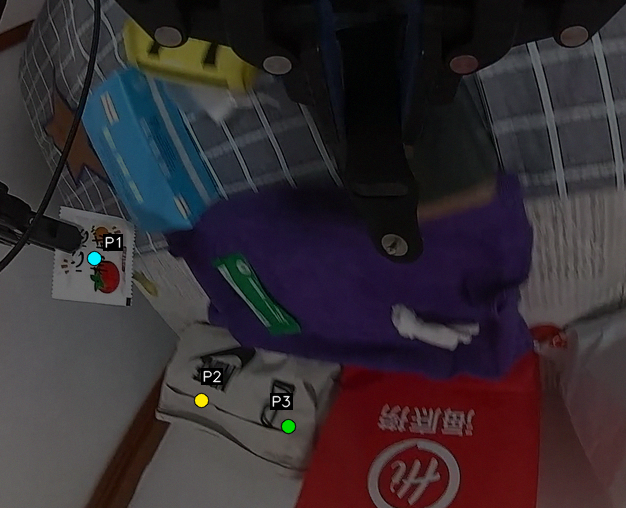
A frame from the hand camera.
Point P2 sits 49.0 cm from the camera.
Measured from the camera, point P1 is 22.2 cm away.
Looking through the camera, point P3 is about 41.6 cm away.
